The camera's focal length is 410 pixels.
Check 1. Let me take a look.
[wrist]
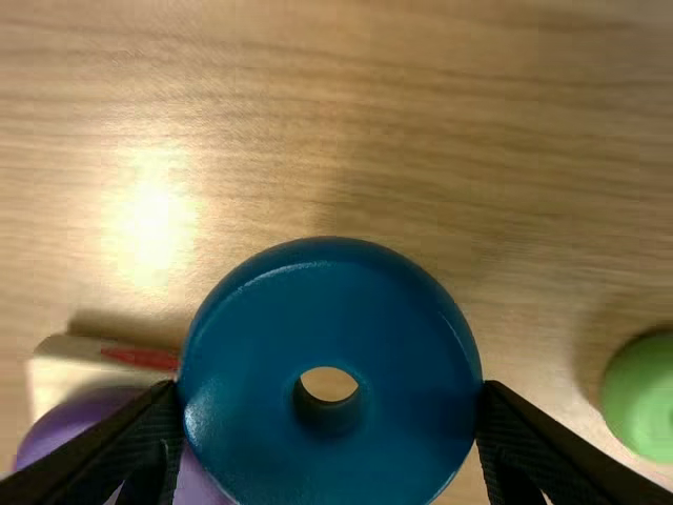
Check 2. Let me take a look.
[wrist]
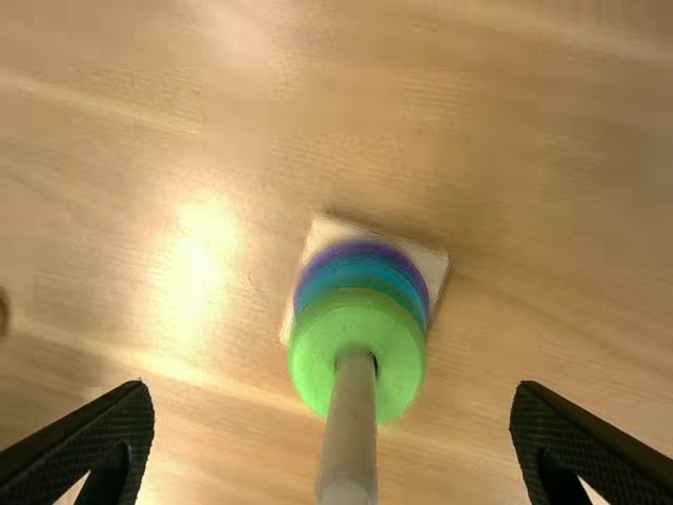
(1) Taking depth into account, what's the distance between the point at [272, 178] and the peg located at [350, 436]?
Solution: approx. 0.189 metres
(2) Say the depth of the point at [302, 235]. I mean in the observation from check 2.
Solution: approx. 0.264 metres
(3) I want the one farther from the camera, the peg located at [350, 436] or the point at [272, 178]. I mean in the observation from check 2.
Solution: the point at [272, 178]
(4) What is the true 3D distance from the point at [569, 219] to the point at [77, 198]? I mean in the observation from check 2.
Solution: approx. 0.319 metres
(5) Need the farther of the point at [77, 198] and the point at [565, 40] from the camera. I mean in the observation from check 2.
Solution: the point at [77, 198]
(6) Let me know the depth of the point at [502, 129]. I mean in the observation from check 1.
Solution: approx. 0.136 metres
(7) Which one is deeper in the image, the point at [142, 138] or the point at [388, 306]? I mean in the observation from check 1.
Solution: the point at [142, 138]
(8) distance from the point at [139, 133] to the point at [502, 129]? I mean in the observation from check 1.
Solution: approx. 0.123 metres
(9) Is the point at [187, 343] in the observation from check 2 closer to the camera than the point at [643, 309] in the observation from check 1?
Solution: no
